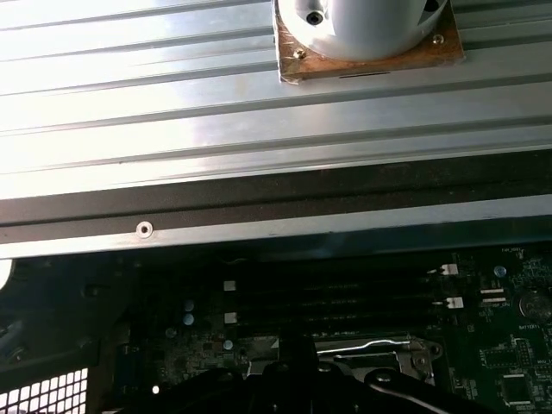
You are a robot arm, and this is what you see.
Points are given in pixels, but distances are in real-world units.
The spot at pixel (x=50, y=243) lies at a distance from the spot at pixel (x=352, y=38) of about 26.1 centimetres.
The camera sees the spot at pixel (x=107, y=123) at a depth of 30.7 centimetres.
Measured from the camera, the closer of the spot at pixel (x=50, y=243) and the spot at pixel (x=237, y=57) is the spot at pixel (x=50, y=243).
